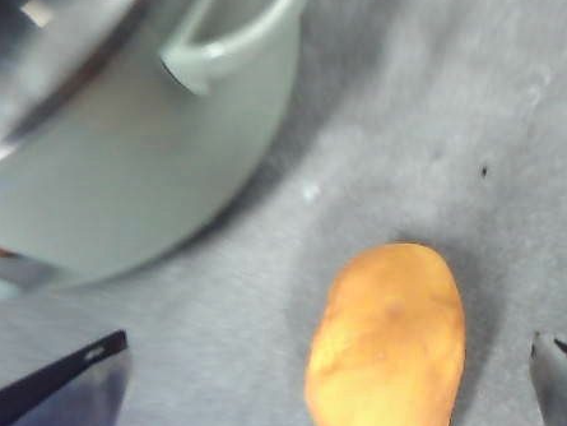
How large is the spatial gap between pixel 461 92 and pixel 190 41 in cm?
15.3

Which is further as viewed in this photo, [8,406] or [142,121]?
[142,121]

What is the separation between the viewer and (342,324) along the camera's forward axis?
0.709 feet

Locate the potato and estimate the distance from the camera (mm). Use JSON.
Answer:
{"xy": [387, 361], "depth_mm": 202}

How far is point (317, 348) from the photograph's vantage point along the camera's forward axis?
0.220 meters

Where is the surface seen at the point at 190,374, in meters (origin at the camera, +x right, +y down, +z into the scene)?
(-0.046, 0.080, 0.285)

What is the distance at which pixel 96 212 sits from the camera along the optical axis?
225mm

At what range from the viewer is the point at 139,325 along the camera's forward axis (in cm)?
30.1

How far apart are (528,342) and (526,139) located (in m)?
0.097

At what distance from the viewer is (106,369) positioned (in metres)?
0.114

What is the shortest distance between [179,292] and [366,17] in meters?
0.179

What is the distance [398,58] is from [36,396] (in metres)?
0.256

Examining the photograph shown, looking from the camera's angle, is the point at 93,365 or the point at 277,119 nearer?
the point at 93,365

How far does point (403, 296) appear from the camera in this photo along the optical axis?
214 mm

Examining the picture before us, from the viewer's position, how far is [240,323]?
11.27 inches

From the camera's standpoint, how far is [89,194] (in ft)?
0.706

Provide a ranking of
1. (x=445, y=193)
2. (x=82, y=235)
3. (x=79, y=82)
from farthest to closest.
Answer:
(x=445, y=193) > (x=82, y=235) > (x=79, y=82)

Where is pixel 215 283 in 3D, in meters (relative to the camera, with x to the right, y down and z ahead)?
(-0.034, 0.036, 0.296)
